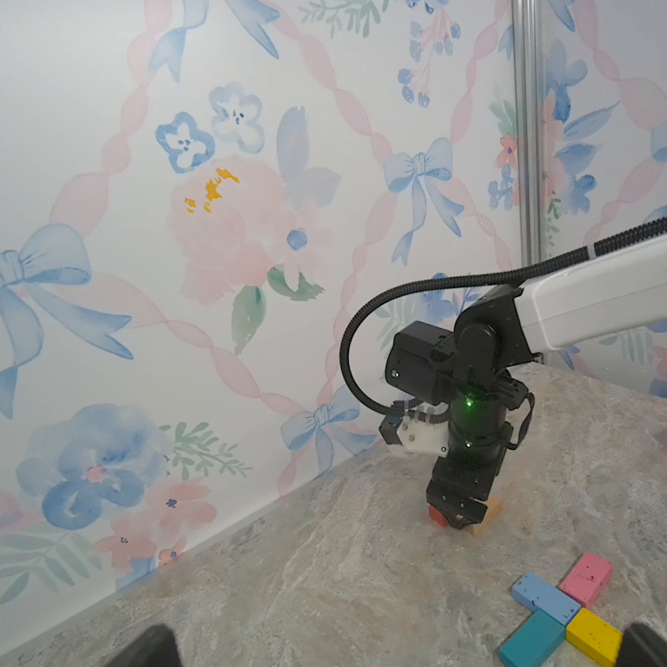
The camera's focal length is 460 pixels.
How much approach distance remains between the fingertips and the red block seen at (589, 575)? The red block seen at (589, 575): 27.0 centimeters.
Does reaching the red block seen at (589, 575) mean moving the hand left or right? Right.
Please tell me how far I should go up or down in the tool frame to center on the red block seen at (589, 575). Shift 28.5 centimeters down.
